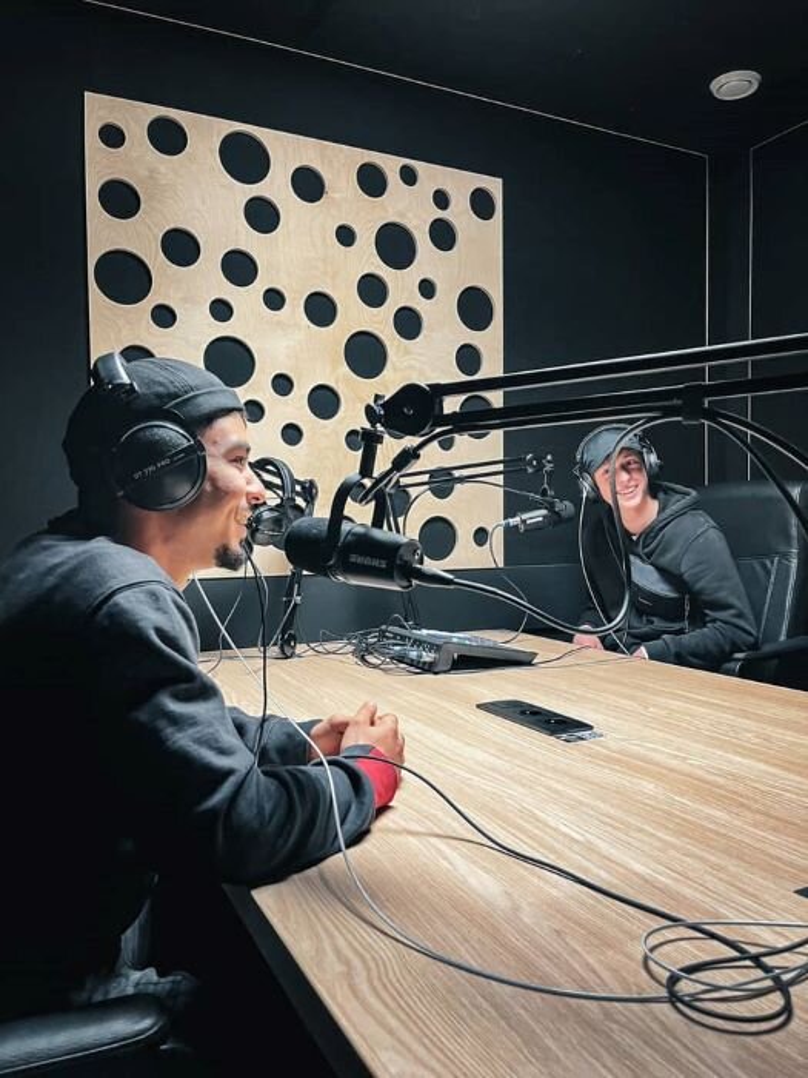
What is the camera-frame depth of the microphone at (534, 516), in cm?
201.2
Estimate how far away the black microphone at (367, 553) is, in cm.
86.6
